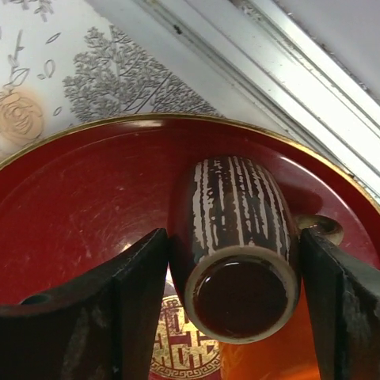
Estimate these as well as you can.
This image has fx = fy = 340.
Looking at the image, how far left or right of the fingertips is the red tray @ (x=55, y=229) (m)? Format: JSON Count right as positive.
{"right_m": -0.11}
